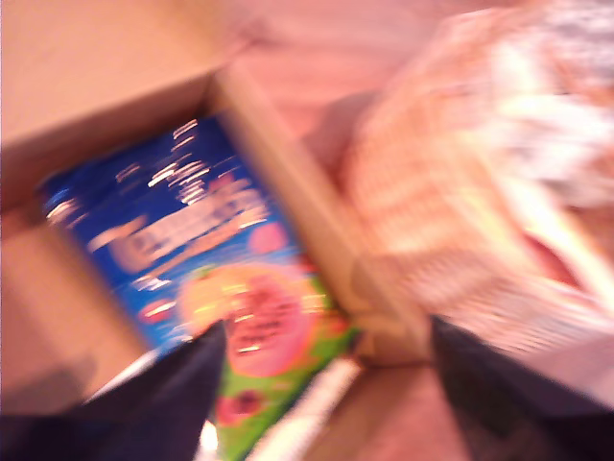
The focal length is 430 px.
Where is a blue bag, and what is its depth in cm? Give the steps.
Location: (212, 260)
Opposite edges: (122, 150), (301, 395)
Size in pixels = √((301 − 122)² + (395 − 150)²) = 303 px
Physical size ≈ 16.3 cm
Depth = focal length × physical size ÷ size in pixels = 430 × 16.3 ÷ 303 = 23.1 cm
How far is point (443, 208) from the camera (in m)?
0.23
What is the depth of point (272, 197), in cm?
26.1
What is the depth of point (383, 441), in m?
0.28
